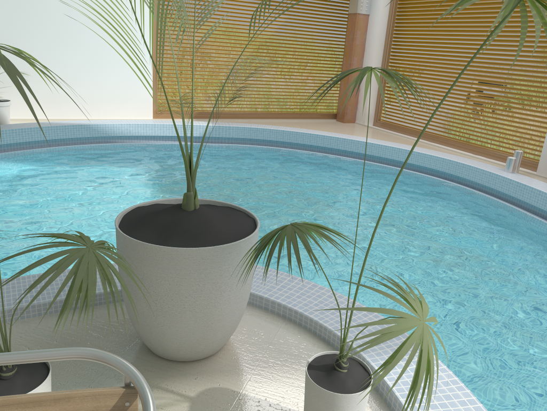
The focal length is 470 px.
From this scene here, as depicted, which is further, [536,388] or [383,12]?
[383,12]

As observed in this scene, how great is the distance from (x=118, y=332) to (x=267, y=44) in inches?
554

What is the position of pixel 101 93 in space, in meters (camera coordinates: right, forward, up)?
(-2.95, 8.12, 1.92)

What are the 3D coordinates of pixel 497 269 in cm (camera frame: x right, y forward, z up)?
(196, 415, -56)

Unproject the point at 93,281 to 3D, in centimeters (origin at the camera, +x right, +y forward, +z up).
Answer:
(-52, 136, -22)

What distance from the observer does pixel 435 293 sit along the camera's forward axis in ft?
11.9

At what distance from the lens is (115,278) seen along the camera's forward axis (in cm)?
280

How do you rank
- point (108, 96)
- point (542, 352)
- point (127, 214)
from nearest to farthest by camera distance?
point (127, 214), point (542, 352), point (108, 96)

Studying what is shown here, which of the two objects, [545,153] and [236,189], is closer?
[236,189]

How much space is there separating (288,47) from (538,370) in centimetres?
835

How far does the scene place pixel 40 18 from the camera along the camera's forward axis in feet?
24.2

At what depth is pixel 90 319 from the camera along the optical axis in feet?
8.23

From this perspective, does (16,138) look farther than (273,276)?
Yes

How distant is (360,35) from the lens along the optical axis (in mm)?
9651

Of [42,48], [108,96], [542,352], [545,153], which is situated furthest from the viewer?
[108,96]

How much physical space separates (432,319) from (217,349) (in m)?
1.18

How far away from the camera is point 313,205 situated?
18.0ft

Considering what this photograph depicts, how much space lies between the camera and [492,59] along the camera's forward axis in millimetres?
7698

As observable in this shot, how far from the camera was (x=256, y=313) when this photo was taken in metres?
2.69

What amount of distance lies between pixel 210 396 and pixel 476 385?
1.54 m

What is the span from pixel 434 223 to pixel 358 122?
5.37m

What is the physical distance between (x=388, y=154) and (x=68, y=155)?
191 inches

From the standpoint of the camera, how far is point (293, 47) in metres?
9.94
